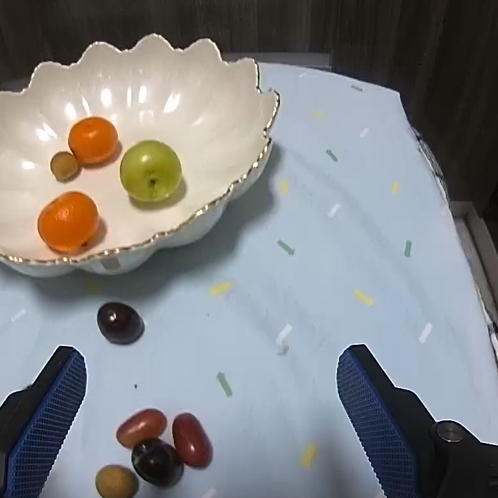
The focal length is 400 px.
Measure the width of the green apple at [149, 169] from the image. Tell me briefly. Looks like 0.047 m.
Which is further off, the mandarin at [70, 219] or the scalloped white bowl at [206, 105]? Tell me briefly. The scalloped white bowl.
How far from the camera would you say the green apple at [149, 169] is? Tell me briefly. 0.289 m.
